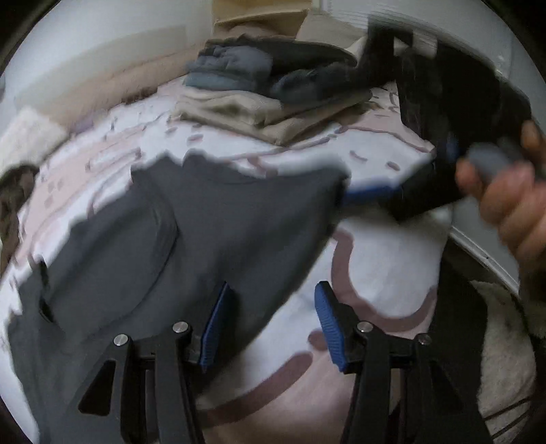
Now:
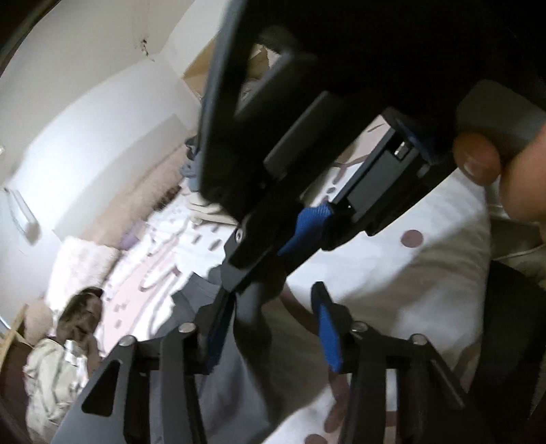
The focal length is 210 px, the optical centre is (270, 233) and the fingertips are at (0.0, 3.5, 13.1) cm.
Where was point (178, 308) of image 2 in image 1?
[138, 186]
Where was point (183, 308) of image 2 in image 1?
[145, 186]
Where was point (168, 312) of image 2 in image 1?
[122, 188]
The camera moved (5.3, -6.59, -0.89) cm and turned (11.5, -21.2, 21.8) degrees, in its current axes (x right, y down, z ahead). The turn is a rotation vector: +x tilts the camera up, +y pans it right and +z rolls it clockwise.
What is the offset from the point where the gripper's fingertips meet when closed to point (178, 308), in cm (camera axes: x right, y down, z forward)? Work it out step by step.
Match in image 1: (138, 186)
Lens distortion: too large to triangulate
Depth ≈ 22.9 cm
Right of the camera ≈ -11.3 cm
Down from the camera ≈ 9.2 cm
From the fingertips = (right, down, depth) - fingertips = (-11.3, 9.2, 22.9) - (0.0, 3.5, 13.1) = (-11.3, 5.7, 9.8) cm
Between the fingers? no
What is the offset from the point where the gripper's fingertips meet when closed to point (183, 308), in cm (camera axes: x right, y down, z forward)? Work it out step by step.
Match in image 1: (145, 186)
Lens distortion: too large to triangulate
Depth ≈ 22.3 cm
Right of the camera ≈ -10.4 cm
Down from the camera ≈ 8.9 cm
From the fingertips = (right, down, depth) - fingertips = (-10.4, 8.9, 22.3) - (0.0, 3.5, 13.1) = (-10.4, 5.4, 9.2) cm
Between the fingers? no
